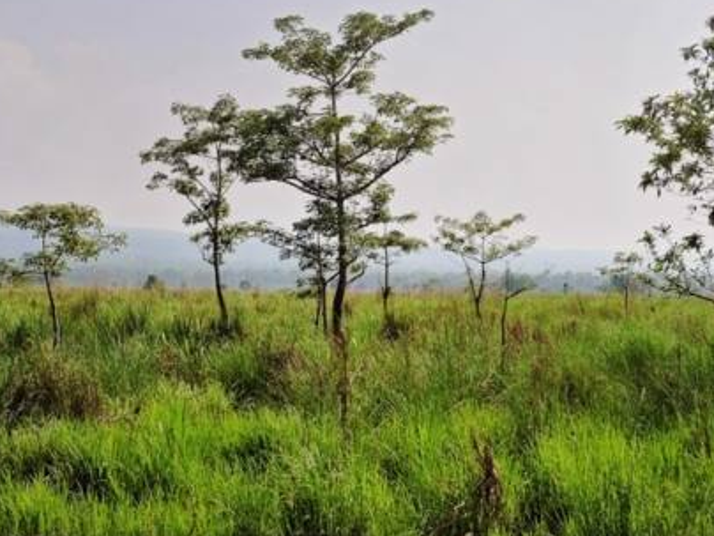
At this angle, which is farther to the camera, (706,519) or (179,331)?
(179,331)

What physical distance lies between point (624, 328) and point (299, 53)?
5937mm

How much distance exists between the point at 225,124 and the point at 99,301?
14.1 feet

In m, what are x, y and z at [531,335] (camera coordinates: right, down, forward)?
(2.27, 0.88, 9.66)

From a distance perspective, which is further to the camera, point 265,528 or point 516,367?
point 516,367

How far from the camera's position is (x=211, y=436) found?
5.83m

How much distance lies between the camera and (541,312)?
13.2 meters

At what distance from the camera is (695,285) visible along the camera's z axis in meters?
4.38

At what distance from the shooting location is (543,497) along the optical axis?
16.0 feet

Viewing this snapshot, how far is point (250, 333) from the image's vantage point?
1069 centimetres

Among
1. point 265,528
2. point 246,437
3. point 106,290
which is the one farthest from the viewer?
point 106,290

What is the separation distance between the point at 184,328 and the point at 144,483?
6.06m

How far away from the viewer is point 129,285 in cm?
1786

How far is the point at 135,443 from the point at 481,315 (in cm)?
767

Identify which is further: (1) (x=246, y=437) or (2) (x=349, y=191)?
(2) (x=349, y=191)

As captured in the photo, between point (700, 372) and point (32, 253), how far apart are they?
9.20 m

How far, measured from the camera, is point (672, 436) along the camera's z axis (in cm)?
581

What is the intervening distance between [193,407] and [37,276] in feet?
18.4

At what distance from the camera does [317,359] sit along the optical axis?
8161 mm

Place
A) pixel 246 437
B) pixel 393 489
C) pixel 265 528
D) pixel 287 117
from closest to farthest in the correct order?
pixel 265 528
pixel 393 489
pixel 246 437
pixel 287 117

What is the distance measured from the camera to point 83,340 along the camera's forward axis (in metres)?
10.1

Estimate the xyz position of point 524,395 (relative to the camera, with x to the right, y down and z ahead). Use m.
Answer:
(1.55, 1.19, 6.89)

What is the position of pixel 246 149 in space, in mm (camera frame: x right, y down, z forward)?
(-1642, -1751, 10385)
